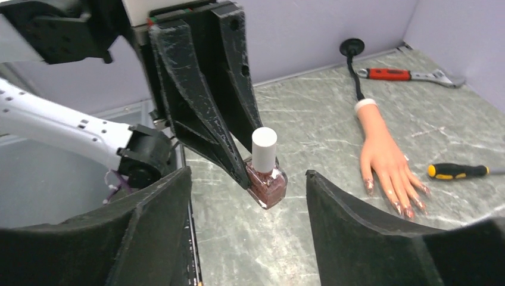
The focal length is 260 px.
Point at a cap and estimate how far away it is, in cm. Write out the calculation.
Pixel: (264, 134)
Edges: (252, 149), (276, 149)
Size in the image = 276 - 252 = 24 px
Actual size ~ 1.5 cm
Distance = focal length * actual size / size in the image = 260 * 1.5 / 24 = 16.2 cm
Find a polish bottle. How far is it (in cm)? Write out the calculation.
Pixel: (267, 175)
Edges: (246, 170), (279, 166)
Size in the image = sqrt((279 - 246)**2 + (170 - 166)**2) = 33 px
Actual size ~ 2.5 cm
Distance = focal length * actual size / size in the image = 260 * 2.5 / 33 = 19.7 cm
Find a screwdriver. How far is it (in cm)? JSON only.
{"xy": [444, 171], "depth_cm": 46.4}
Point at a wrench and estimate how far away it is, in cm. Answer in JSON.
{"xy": [437, 77], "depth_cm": 65.0}
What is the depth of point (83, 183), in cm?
54.2
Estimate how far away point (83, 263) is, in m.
0.059
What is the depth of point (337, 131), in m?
0.579
